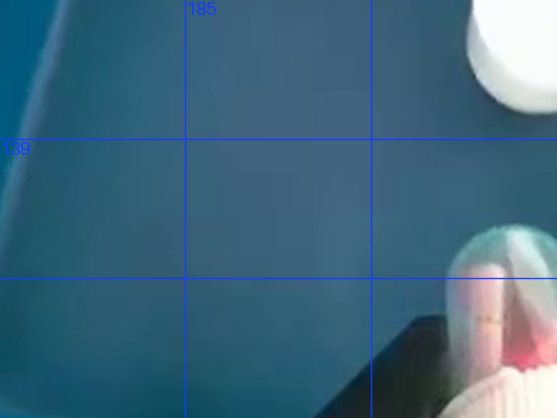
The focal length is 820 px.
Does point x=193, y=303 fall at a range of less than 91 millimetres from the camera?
no
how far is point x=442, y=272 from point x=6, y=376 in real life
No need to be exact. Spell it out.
one hundred one millimetres
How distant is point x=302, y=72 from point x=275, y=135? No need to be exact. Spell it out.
sixteen millimetres
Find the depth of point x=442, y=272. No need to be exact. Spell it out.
one hundred eighty-four millimetres
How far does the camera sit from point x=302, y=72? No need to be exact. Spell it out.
one hundred eighty-nine millimetres
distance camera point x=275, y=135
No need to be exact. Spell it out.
one hundred ninety-one millimetres
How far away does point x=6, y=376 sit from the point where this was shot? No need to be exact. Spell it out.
two hundred three millimetres
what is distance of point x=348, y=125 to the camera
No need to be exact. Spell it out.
one hundred eighty-eight millimetres
